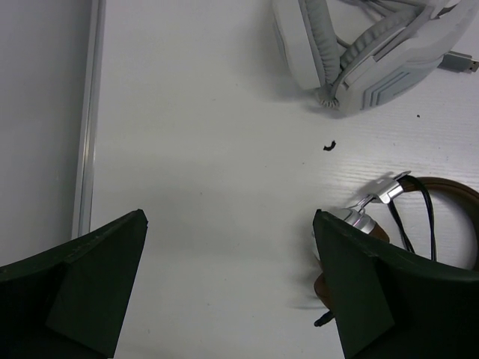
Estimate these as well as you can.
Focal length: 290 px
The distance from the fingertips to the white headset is 0.220 m.
